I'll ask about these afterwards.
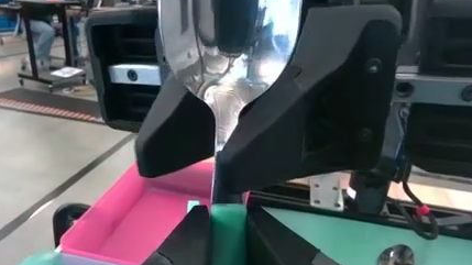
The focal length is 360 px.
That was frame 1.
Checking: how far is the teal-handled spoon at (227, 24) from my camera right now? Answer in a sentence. Measured from the camera, the teal-handled spoon at (227, 24) is 0.104 m away.
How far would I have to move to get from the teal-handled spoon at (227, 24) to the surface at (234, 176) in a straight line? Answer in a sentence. The distance of the teal-handled spoon at (227, 24) from the surface at (234, 176) is about 0.044 m.
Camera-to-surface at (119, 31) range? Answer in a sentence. Looking through the camera, the surface at (119, 31) is about 0.171 m away.
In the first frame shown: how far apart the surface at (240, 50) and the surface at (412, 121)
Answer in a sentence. A string stretched from the surface at (240, 50) to the surface at (412, 121) would measure 0.082 m.
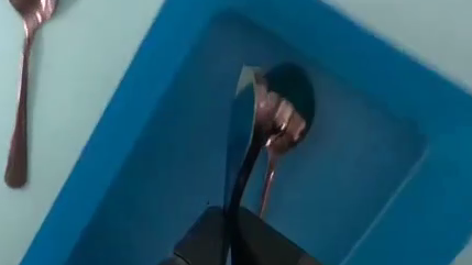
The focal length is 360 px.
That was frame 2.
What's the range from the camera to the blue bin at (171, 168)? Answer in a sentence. Along the camera's viewing axis, the blue bin at (171, 168) is 0.244 m out.
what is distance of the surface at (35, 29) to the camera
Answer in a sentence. The surface at (35, 29) lies at roughly 0.233 m from the camera.
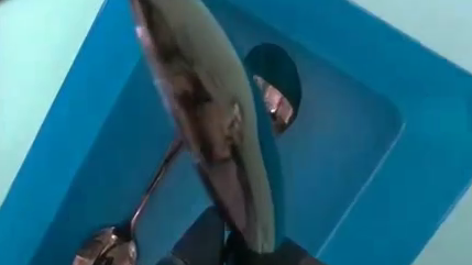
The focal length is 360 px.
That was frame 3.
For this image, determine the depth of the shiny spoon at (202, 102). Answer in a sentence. In camera coordinates, the shiny spoon at (202, 102) has a depth of 0.070 m.
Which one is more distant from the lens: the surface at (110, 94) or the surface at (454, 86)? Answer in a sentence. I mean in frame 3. For the surface at (110, 94) versus the surface at (454, 86), the deeper object is the surface at (110, 94).
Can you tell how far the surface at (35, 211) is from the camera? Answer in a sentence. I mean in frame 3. The z-distance from the camera to the surface at (35, 211) is 0.205 m.
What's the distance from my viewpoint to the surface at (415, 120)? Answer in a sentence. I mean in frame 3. In camera coordinates, the surface at (415, 120) has a depth of 0.229 m.
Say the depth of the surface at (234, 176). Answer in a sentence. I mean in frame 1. Looking through the camera, the surface at (234, 176) is about 0.089 m away.
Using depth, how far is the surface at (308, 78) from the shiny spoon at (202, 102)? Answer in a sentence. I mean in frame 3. The vector from the surface at (308, 78) to the shiny spoon at (202, 102) has a length of 0.172 m.
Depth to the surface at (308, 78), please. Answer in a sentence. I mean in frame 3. Relative to the camera, the surface at (308, 78) sits at a depth of 0.232 m.
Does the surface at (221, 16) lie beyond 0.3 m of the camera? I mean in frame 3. no
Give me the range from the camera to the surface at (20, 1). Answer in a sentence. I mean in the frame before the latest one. The distance from the camera to the surface at (20, 1) is 0.223 m.
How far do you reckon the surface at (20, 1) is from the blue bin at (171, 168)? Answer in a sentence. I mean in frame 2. The direct distance between the surface at (20, 1) and the blue bin at (171, 168) works out to 0.147 m.
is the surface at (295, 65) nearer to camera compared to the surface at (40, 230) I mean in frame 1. yes
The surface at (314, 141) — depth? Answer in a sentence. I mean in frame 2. The z-distance from the camera to the surface at (314, 141) is 0.243 m.
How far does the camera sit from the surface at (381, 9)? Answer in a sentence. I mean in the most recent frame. The camera's distance to the surface at (381, 9) comes out to 0.232 m.
